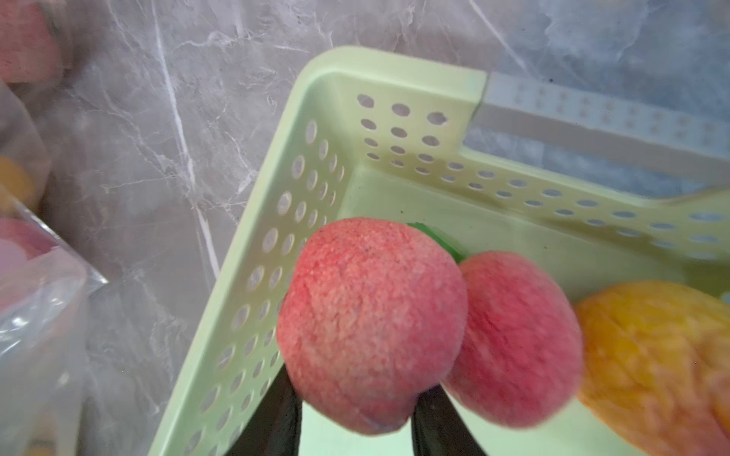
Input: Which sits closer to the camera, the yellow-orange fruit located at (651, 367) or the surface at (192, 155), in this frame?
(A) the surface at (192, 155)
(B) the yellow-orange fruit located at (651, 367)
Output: (B)
